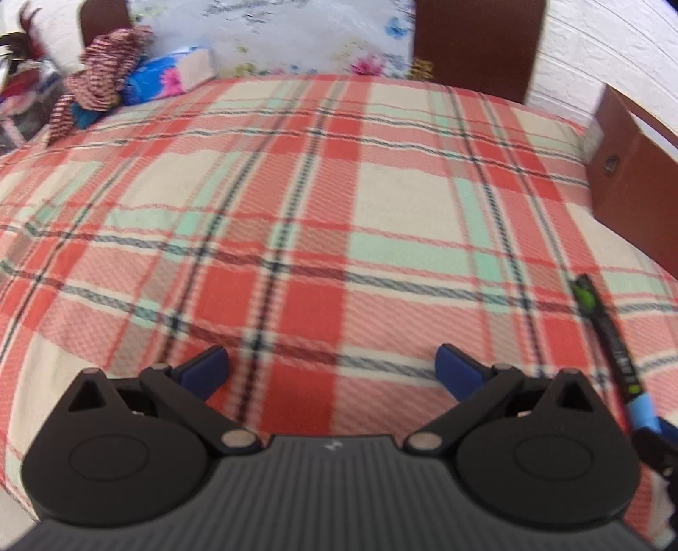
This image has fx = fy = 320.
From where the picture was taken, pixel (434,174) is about 9.5 in away.
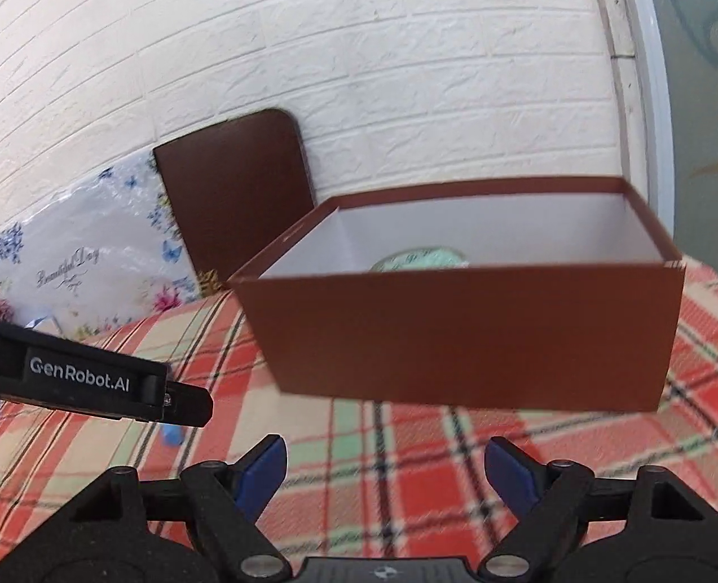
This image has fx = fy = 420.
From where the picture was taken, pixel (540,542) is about 2.2 in away.
